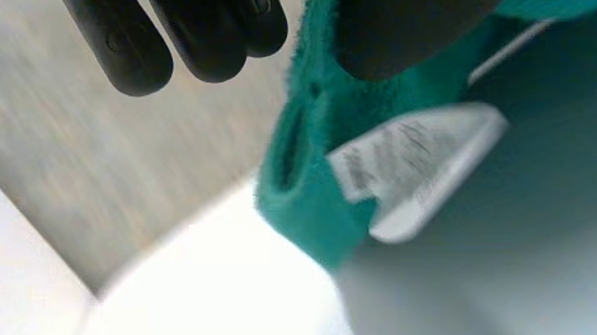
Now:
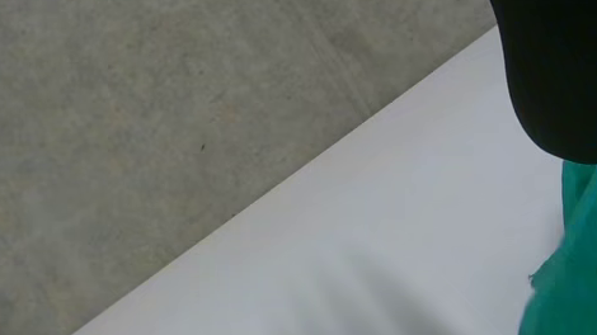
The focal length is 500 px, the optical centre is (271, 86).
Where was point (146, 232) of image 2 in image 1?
[218, 152]
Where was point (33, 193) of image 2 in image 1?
[105, 113]
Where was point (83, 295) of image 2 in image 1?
[157, 214]
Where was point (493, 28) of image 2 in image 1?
out of view
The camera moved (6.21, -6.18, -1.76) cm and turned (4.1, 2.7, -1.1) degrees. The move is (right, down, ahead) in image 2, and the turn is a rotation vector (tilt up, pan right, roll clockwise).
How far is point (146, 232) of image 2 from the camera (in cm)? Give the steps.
In image 1: (218, 152)
Lens distortion: small
Without the rotation = (218, 152) rotated by (-4.1, -2.7, 1.1) degrees = (192, 188)
Disparity in x = 192 − 146 = 46 px
Pixels from centre = 192 − 271 = -79 px
Depth = (focal length × move right − pixels from centre × move ahead) / disparity = (500 × 6.21 − (-79) × (-1.76)) / 46 = (3105 − 139.04) / 46 = 2965.96 / 46 = 64.5 cm
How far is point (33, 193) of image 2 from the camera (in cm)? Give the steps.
In image 1: (105, 113)
Lens distortion: small
Without the rotation = (105, 113) rotated by (-4.1, -2.7, 1.1) degrees = (76, 146)
Disparity in y = 146 − 193 = -47 px
Pixels from centre = 146 − 86 = 60 px
Depth = (focal length × move down − pixels from centre × move ahead) / disparity = (500 × (-6.18) − 60 × (-1.76)) / (-47) = (-3090 − (-105.6)) / (-47) = -2984.4 / (-47) = 63.5 cm
